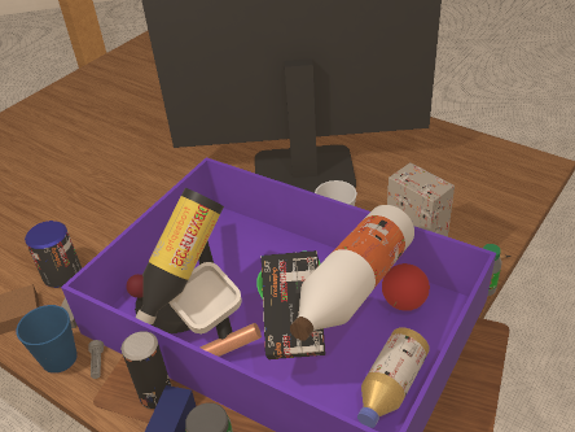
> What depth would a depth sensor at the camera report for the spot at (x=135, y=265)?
124.0 cm
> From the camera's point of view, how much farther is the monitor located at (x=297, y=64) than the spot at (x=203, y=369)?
28.5 cm
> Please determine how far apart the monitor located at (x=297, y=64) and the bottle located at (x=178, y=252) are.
46.6 cm
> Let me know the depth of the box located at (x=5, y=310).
119.1 cm
